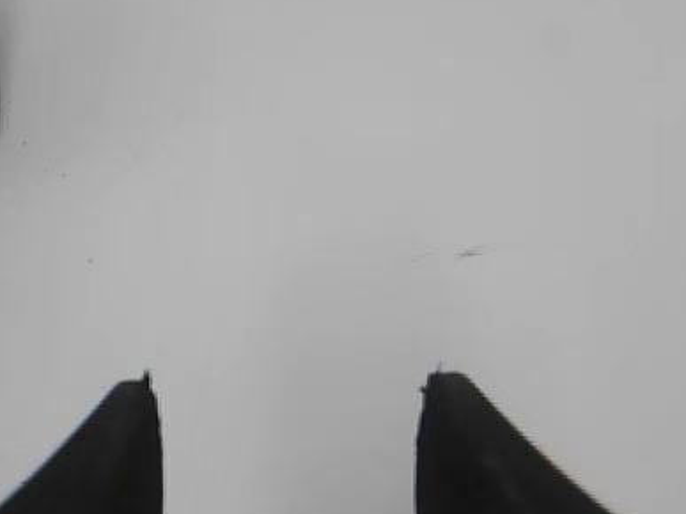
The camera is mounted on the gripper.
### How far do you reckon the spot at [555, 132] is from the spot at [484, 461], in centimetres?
38

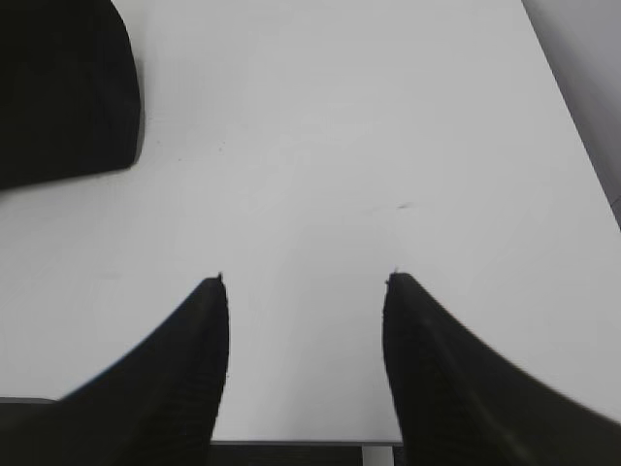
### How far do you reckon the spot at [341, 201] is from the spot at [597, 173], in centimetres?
30

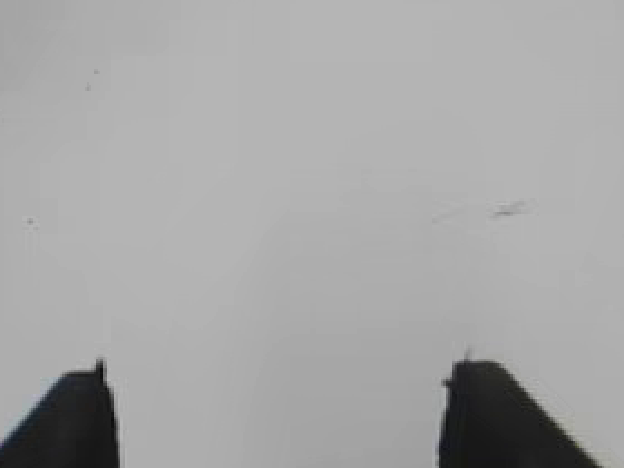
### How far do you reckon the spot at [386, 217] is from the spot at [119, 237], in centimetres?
10

